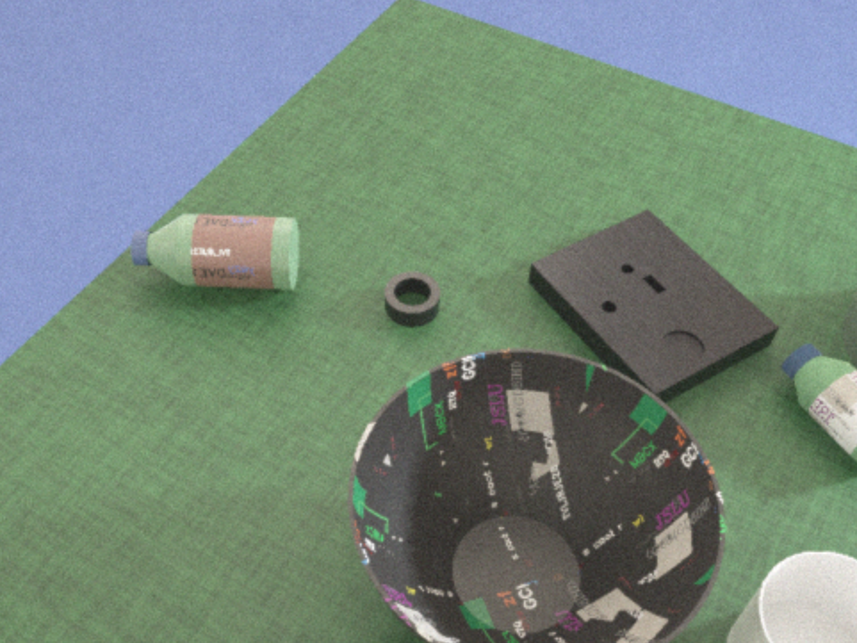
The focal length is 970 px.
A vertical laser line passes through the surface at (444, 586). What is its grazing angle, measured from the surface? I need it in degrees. 44
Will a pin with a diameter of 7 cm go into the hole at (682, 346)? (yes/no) No.
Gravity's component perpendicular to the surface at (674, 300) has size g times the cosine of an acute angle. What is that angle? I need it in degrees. 0
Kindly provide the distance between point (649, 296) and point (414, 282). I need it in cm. 20
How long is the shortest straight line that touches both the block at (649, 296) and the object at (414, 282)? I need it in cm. 8
